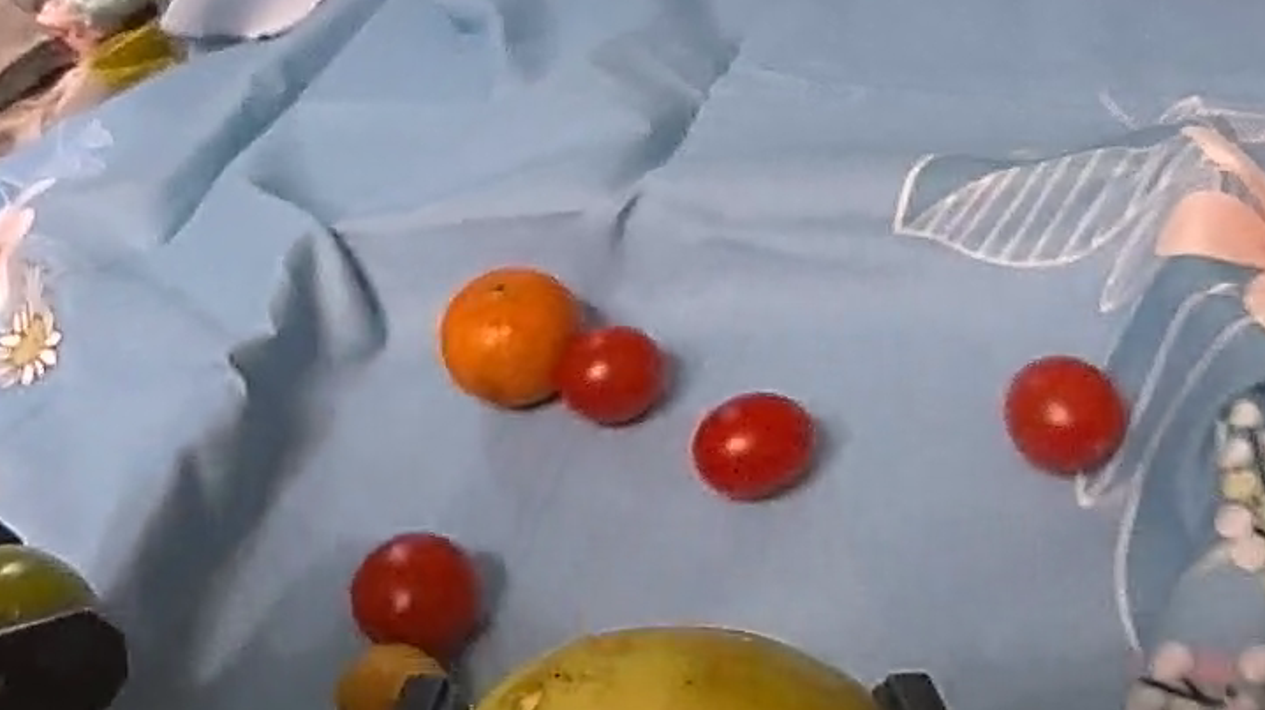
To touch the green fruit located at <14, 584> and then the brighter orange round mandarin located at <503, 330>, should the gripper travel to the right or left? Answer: right
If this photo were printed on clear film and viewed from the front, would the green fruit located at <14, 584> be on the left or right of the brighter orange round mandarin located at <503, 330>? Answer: left
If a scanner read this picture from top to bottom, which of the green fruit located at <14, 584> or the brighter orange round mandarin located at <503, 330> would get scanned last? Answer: the green fruit
